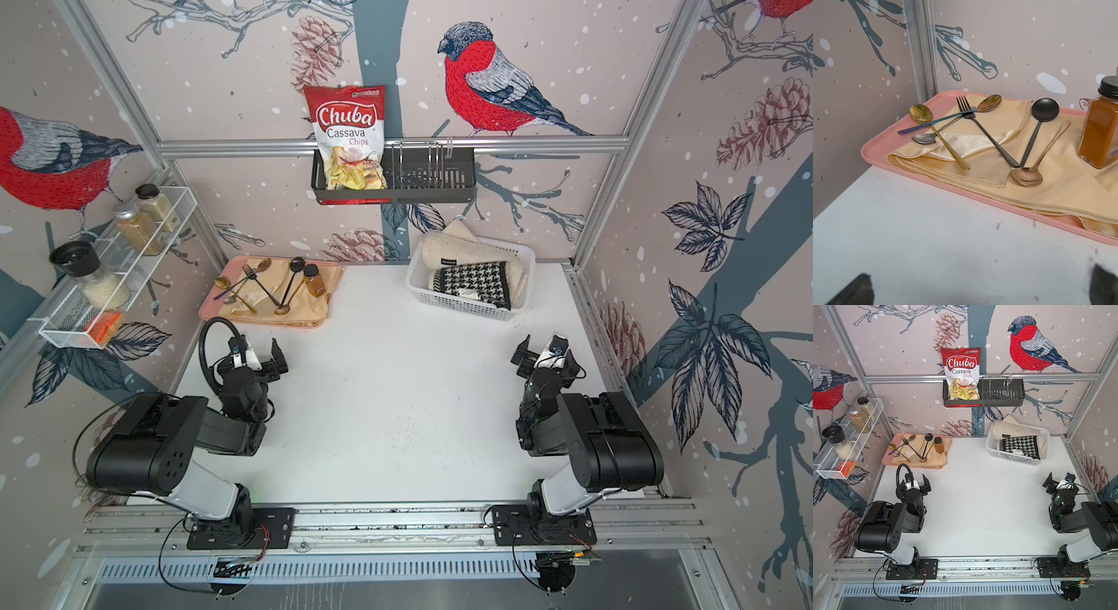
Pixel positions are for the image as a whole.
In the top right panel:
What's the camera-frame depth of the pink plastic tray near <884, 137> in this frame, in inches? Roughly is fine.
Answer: It's about 15 in away.
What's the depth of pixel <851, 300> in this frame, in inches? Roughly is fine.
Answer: It's about 3 in away.
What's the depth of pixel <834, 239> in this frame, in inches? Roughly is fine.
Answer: It's about 10 in away.
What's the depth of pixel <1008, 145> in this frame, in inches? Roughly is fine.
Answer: It's about 14 in away.
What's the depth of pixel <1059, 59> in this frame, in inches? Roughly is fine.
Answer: It's about 17 in away.
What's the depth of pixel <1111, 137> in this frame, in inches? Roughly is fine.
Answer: It's about 11 in away.
